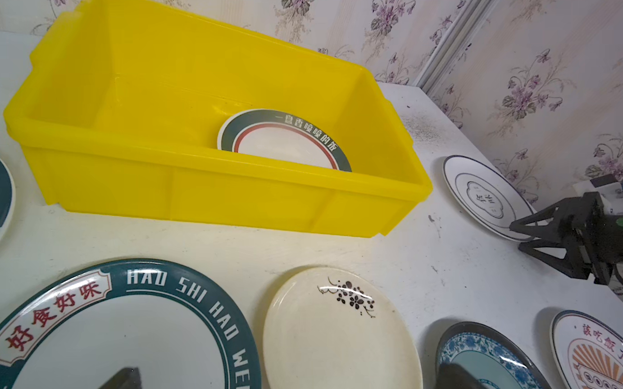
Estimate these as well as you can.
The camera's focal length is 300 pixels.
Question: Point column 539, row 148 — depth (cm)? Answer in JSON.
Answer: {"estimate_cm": 68.6}

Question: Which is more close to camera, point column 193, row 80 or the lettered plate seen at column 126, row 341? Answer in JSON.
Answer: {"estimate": "lettered plate seen at column 126, row 341"}

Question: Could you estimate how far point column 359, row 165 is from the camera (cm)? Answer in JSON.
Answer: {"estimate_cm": 44.2}

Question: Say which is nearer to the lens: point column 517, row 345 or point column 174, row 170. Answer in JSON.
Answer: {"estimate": "point column 174, row 170"}

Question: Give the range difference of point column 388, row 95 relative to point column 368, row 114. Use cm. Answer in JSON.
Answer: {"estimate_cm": 26.6}

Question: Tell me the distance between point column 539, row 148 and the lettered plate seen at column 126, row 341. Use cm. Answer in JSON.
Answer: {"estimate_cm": 80.3}

